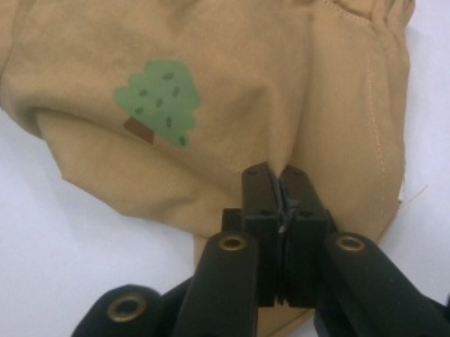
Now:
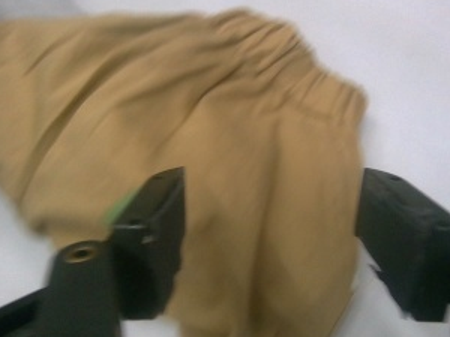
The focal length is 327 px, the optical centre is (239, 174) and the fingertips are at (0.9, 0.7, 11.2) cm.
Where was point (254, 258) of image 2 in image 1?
[290, 153]
